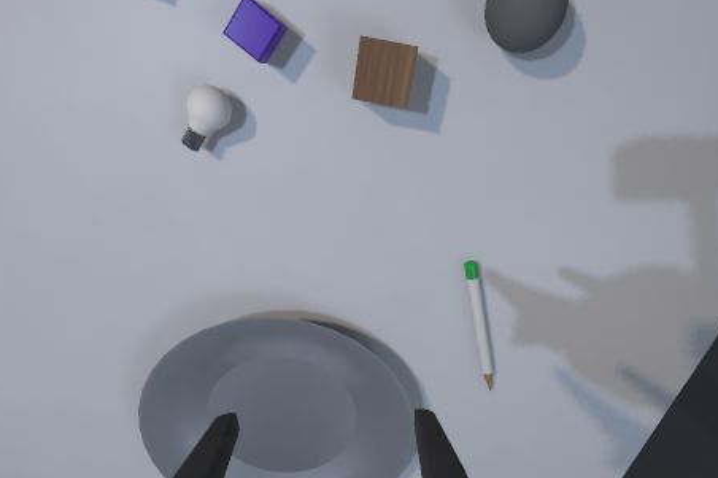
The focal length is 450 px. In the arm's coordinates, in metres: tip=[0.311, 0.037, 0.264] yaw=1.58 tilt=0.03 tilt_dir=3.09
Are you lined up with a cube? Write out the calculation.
Cube: pixel (383, 72)
Spot straight below the gripper: (349, 191)
Offset right in the image ~ 0.022 m
Offset up in the image ~ 0.073 m
Image right, in the arm's axes = (cos(yaw), sin(yaw)) = (cos(1.58), sin(1.58)) = (-0.009, 1.000)
Image up, in the arm's axes = (-sin(yaw), cos(yaw)) = (-1.000, -0.009)
Move = offset right * image right + offset up * image up = 0.022 * (-0.009, 1.000) + 0.073 * (-1.000, -0.009) = (-0.073, 0.021) m
Goal = tip + move = (0.311, 0.037) + (-0.073, 0.021) = (0.238, 0.058) m
Distance to move = sqrt((-0.073)**2 + 0.021**2) = 0.076 m
Lined up (within 0.02 m)? 0.076 >= 0.02, so no
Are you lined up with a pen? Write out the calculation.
Pen: pixel (478, 319)
Spot straight below the gripper: (349, 191)
Offset right in the image ~ 0.094 m
Offset up in the image ~ -0.097 m
Image right, in the arm's axes = (cos(yaw), sin(yaw)) = (cos(1.58), sin(1.58)) = (-0.009, 1.000)
Image up, in the arm's axes = (-sin(yaw), cos(yaw)) = (-1.000, -0.009)
Move = offset right * image right + offset up * image up = 0.094 * (-0.009, 1.000) + (-0.097) * (-1.000, -0.009) = (0.096, 0.095) m
Goal = tip + move = (0.311, 0.037) + (0.096, 0.095) = (0.407, 0.132) m
Distance to move = sqrt(0.096**2 + 0.095**2) = 0.135 m
Lined up (within 0.02 m)? 0.135 >= 0.02, so no
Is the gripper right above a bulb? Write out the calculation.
Bulb: pixel (205, 115)
Spot straight below the gripper: (349, 191)
Offset right in the image ~ -0.081 m
Offset up in the image ~ 0.053 m
Image right, in the arm's axes = (cos(yaw), sin(yaw)) = (cos(1.58), sin(1.58)) = (-0.009, 1.000)
Image up, in the arm's axes = (-sin(yaw), cos(yaw)) = (-1.000, -0.009)
Move = offset right * image right + offset up * image up = -0.081 * (-0.009, 1.000) + 0.053 * (-1.000, -0.009) = (-0.052, -0.081) m
Goal = tip + move = (0.311, 0.037) + (-0.052, -0.081) = (0.259, -0.044) m
Distance to move = sqrt((-0.052)**2 + (-0.081)**2) = 0.096 m
Lined up (within 0.02 m)? 0.096 >= 0.02, so no
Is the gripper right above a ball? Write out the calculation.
Ball: pixel (524, 15)
Spot straight below the gripper: (349, 191)
Offset right in the image ~ 0.093 m
Offset up in the image ~ 0.098 m
Image right, in the arm's axes = (cos(yaw), sin(yaw)) = (cos(1.58), sin(1.58)) = (-0.009, 1.000)
Image up, in the arm's axes = (-sin(yaw), cos(yaw)) = (-1.000, -0.009)
Move = offset right * image right + offset up * image up = 0.093 * (-0.009, 1.000) + 0.098 * (-1.000, -0.009) = (-0.099, 0.092) m
Goal = tip + move = (0.311, 0.037) + (-0.099, 0.092) = (0.212, 0.129) m
Distance to move = sqrt((-0.099)**2 + 0.092**2) = 0.135 m
Lined up (within 0.02 m)? 0.135 >= 0.02, so no
